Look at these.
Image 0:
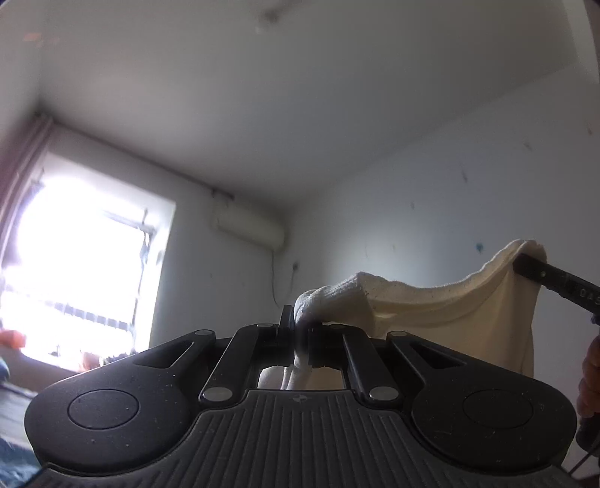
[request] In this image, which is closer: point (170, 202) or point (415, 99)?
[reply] Point (415, 99)
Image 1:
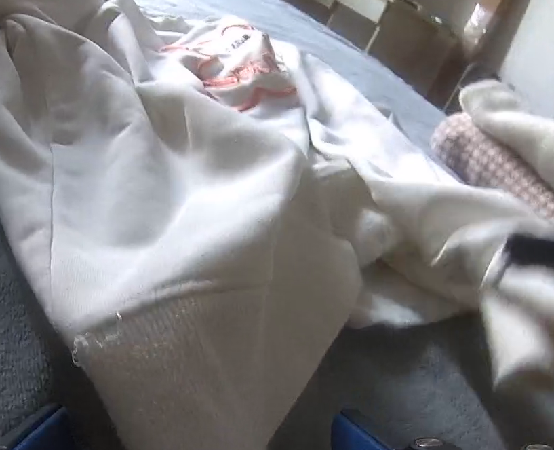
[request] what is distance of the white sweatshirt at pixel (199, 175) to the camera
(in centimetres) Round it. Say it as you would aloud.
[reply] Twenty-one centimetres
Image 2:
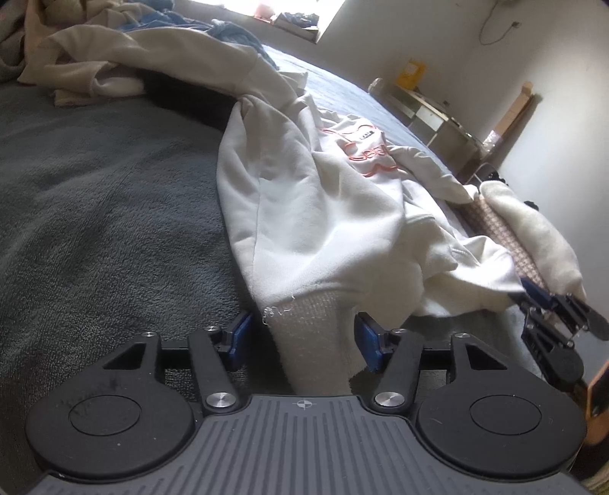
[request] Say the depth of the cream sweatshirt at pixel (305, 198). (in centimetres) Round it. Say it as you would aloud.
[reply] Nineteen centimetres
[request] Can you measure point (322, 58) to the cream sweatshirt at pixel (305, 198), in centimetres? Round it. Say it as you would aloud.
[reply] Two hundred eighteen centimetres
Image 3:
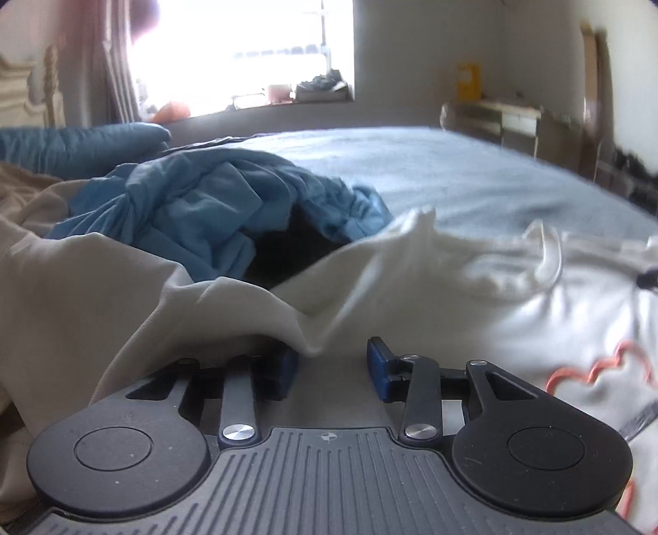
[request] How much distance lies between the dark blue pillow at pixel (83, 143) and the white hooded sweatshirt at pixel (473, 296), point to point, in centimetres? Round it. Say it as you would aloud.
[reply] One hundred two centimetres
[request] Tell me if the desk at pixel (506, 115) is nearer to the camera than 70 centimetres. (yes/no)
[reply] No
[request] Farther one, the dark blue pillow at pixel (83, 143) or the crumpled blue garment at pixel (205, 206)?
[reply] The dark blue pillow
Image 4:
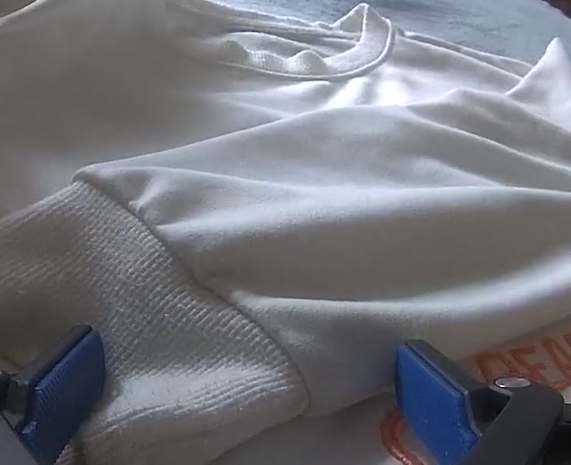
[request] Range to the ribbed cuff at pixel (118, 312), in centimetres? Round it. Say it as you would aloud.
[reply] Fifteen centimetres
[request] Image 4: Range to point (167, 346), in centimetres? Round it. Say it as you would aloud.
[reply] Fifteen centimetres
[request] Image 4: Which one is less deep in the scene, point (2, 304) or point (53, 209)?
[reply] Point (2, 304)
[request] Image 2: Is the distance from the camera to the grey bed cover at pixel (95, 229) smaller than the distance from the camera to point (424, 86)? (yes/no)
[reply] Yes
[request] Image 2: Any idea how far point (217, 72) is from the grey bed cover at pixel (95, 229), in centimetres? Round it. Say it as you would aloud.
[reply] Twenty-five centimetres
